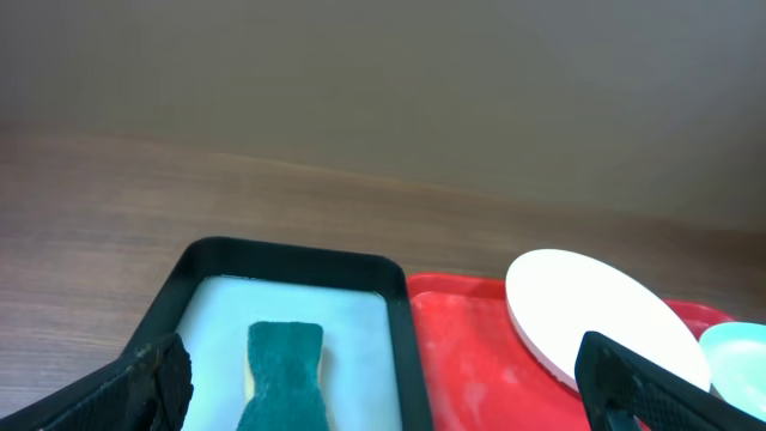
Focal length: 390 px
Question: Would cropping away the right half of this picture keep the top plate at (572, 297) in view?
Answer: no

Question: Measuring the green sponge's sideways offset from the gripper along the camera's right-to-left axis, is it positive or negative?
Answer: positive

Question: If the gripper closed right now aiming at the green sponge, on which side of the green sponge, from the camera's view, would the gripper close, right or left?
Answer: right

